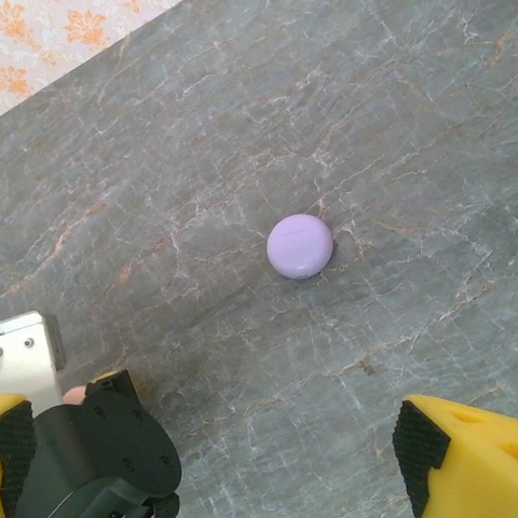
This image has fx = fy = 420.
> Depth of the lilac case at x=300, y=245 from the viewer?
In camera coordinates, the lilac case at x=300, y=245 has a depth of 30.5 cm.
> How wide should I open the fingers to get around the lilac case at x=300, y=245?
From the image, the width of the lilac case at x=300, y=245 is estimated at 4.8 cm.
